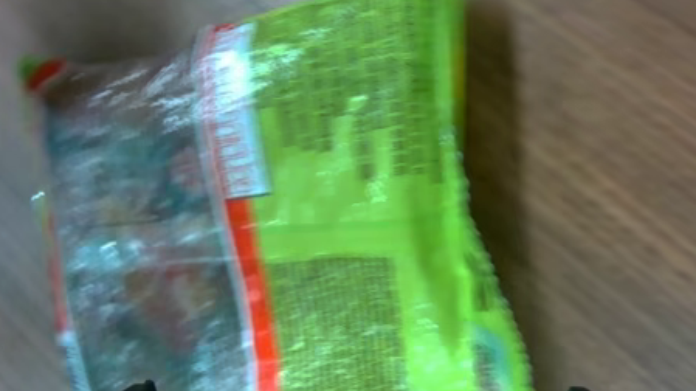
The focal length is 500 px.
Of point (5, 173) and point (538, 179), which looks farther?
point (5, 173)

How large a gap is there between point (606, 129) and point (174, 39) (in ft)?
0.455

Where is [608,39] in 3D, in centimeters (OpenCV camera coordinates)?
(6.6, -3.9, 12.8)

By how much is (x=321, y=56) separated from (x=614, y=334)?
0.106 meters

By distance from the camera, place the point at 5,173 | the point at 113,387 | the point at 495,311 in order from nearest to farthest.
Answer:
the point at 495,311 → the point at 113,387 → the point at 5,173

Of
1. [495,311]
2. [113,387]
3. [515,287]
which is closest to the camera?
[495,311]

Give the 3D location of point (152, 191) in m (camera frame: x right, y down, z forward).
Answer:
(-0.057, -0.001, 0.148)

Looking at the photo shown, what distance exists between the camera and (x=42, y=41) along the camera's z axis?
197 mm

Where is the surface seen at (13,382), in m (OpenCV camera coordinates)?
(-0.148, 0.083, 0.220)

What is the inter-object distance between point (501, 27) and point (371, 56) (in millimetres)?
40

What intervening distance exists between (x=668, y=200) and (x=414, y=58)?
0.074m

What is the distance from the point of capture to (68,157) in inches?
6.27

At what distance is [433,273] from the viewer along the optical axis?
126 mm

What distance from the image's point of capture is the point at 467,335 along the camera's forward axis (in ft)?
0.409

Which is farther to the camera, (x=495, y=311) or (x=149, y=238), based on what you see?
(x=149, y=238)

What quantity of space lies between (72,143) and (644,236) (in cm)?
16.7

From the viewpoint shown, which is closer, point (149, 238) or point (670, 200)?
point (670, 200)

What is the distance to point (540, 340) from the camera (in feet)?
0.454

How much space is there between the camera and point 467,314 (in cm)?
12.4

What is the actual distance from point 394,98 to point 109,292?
110 mm

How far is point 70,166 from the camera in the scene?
0.523ft

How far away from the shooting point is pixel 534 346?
13.9 cm

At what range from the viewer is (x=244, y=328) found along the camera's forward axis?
0.481 ft
